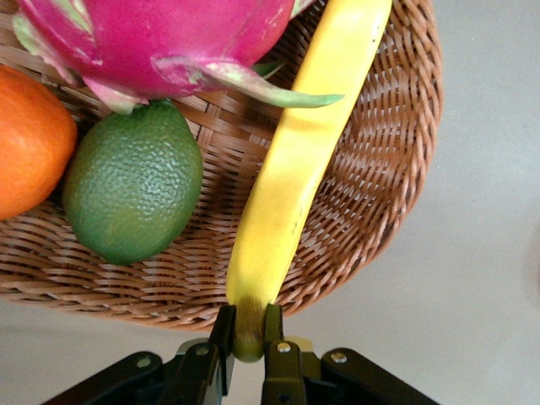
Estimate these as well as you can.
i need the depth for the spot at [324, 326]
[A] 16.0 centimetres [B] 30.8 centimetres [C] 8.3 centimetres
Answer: B
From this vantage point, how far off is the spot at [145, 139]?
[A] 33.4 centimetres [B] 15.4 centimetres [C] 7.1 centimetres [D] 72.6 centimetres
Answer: B
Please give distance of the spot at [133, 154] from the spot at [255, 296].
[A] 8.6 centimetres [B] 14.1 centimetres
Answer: A
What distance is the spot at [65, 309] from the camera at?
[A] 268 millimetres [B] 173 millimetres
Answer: B
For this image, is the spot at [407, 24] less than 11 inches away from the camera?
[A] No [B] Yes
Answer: B
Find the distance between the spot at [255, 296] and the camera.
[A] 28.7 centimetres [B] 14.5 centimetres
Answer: B
